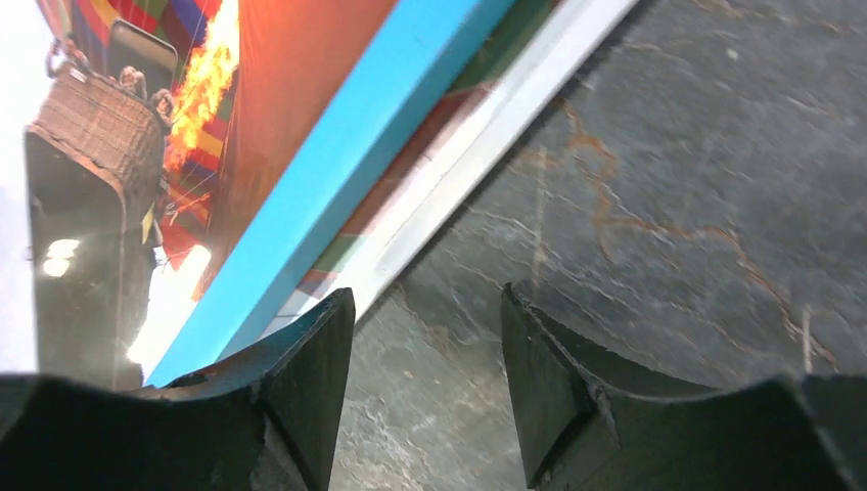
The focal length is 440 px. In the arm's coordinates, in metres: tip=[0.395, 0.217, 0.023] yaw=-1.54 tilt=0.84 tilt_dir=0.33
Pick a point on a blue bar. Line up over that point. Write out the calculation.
Blue bar: pixel (431, 35)
Going straight down, the gripper lands at: (439, 289)
Error right in the image ≈ 0.008 m
Error up in the image ≈ 0.077 m
Image right, in the arm's axes = (cos(yaw), sin(yaw)) = (cos(-1.54), sin(-1.54)) = (0.031, -1.000)
Image up, in the arm's axes = (-sin(yaw), cos(yaw)) = (1.000, 0.031)
Move = error right * image right + error up * image up = 0.008 * (0.031, -1.000) + 0.077 * (1.000, 0.031) = (0.077, -0.006) m
Target = tip + move = (0.395, 0.217) + (0.077, -0.006) = (0.472, 0.211) m
Distance to move = sqrt(0.077^2 + (-0.006)^2) = 0.077 m
Lined up already (within 0.02 m)? 0.077 >= 0.02, so no
